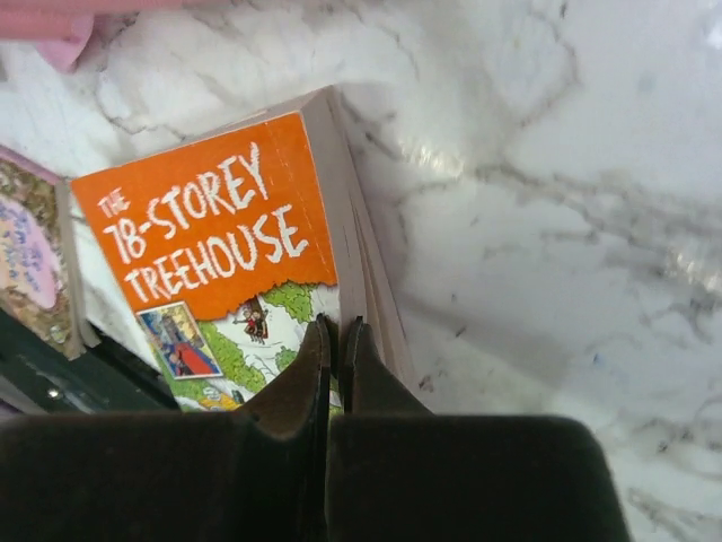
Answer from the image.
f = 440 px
The picture puts the spot at pixel (452, 382) at a depth of 0.172 m.
The spot at pixel (19, 168) lies at roughly 0.242 m from the camera.
From the camera's viewpoint, the farther of the spot at pixel (107, 328) and the spot at pixel (686, 129) is the spot at pixel (107, 328).
The distance of the spot at pixel (583, 90) from the spot at pixel (49, 332) is about 0.342 m.
Along the camera's viewing axis, the spot at pixel (705, 57) is 0.100 m out.
In camera coordinates, the spot at pixel (583, 90) has a depth of 0.113 m.
